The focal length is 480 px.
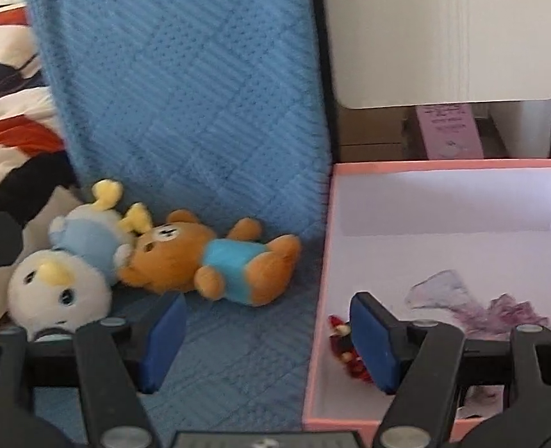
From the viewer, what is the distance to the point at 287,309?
0.576 meters

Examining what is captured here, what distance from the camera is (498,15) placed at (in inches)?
16.44

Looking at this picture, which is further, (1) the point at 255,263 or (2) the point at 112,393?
(1) the point at 255,263

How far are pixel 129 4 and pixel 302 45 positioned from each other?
0.188 m

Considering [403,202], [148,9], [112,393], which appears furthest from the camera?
[403,202]

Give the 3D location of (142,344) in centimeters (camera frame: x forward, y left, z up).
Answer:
(9.4, 2.7, -2.5)

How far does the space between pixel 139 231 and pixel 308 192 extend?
23.8 centimetres

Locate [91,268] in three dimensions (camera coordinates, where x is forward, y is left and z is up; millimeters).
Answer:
(564, 229, -57)

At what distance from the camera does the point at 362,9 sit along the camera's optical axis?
0.442 m

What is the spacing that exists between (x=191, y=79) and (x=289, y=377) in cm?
33.9

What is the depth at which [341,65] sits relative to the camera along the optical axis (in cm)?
48.5

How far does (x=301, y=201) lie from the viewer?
51.8 centimetres

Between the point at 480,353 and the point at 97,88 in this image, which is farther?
the point at 97,88

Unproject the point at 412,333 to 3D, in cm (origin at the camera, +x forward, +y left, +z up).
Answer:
(9.7, -2.9, -2.3)

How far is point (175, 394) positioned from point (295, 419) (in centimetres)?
14.2

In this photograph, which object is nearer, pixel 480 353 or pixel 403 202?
pixel 480 353

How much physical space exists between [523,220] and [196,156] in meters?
0.416

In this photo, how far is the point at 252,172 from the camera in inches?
20.41

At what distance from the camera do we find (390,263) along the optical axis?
580mm

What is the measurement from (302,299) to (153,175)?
23.5cm

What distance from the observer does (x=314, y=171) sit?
1.601 ft

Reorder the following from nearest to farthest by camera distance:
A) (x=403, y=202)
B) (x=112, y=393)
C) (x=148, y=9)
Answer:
1. (x=112, y=393)
2. (x=148, y=9)
3. (x=403, y=202)

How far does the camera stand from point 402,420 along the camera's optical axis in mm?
65
